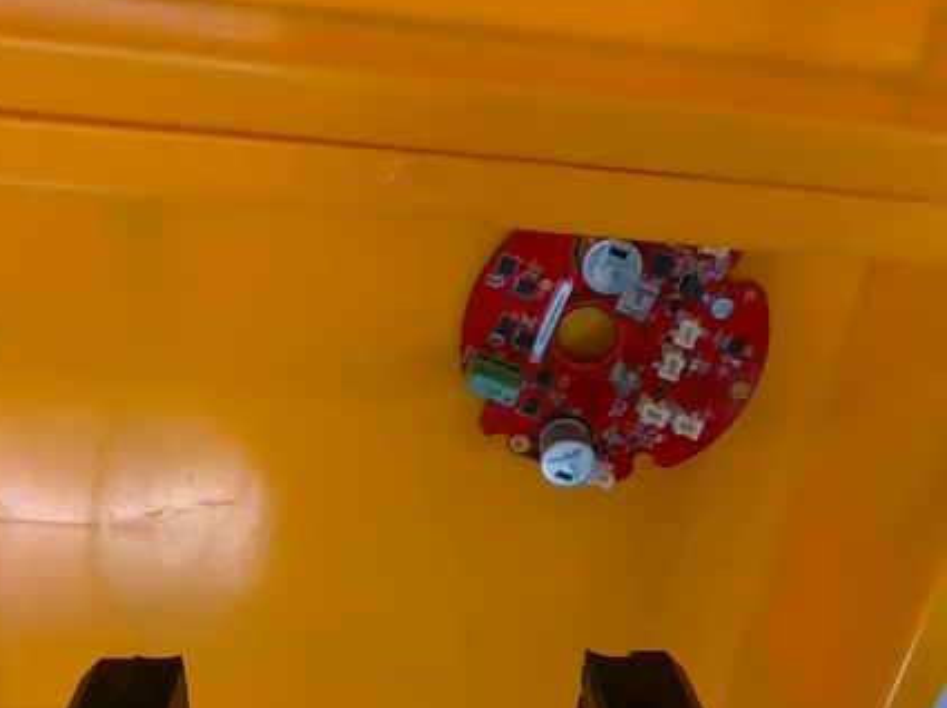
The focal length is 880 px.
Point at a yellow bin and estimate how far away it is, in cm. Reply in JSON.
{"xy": [199, 121], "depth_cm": 18.1}
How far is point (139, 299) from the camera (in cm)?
26.5
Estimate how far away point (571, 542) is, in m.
0.303
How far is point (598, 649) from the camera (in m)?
0.322
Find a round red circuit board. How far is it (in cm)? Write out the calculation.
Position in the image: (680, 352)
Endpoints: (462, 348), (757, 376)
Size in the image = √((757 - 462)² + (376 - 348)²) = 296 px
Actual size ≈ 9.0 cm
Distance = focal length × actual size / size in the image = 880 × 9.0 / 296 = 26.8 cm
